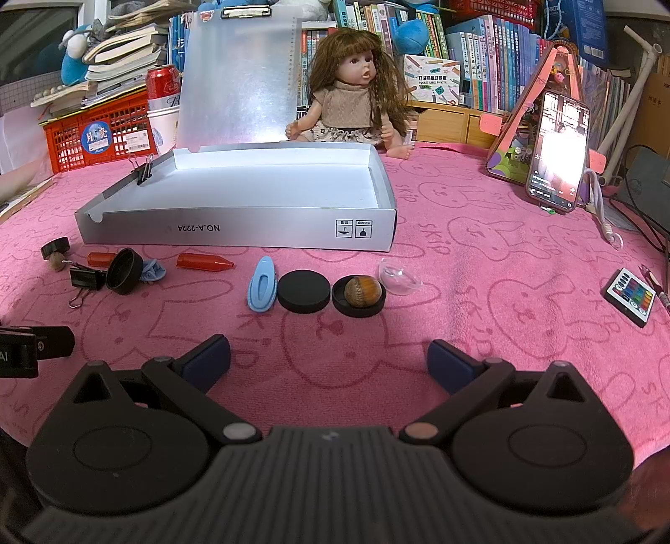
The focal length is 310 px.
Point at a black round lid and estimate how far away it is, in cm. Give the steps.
Location: (303, 291)
Opposite edges: (277, 291), (330, 291)
Size in pixels = 330 − 277 = 53 px
Actual size ≈ 3.3 cm
Depth = focal length × actual size / size in pixels = 310 × 3.3 / 53 = 19.3 cm
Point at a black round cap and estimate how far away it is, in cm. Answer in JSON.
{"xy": [124, 270], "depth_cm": 19.3}
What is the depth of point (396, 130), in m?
0.498
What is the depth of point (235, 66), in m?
0.481
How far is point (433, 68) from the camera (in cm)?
50.5
